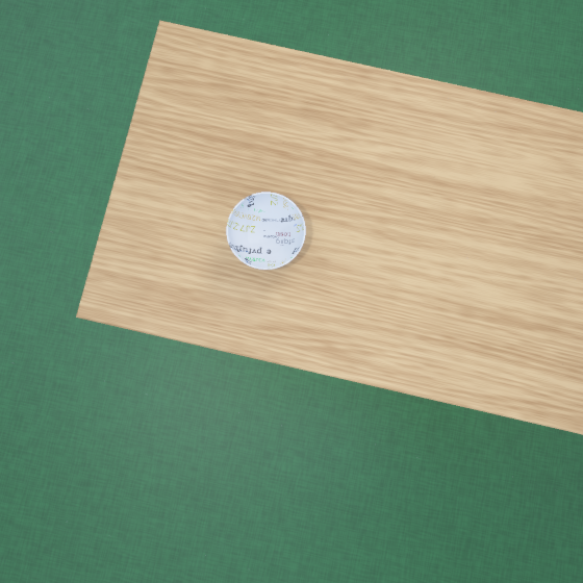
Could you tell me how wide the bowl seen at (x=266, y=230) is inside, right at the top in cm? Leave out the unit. 12
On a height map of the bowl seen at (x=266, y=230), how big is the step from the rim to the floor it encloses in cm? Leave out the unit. 4
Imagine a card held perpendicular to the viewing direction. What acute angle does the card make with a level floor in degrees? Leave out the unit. 7
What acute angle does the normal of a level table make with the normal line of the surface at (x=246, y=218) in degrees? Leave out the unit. 42
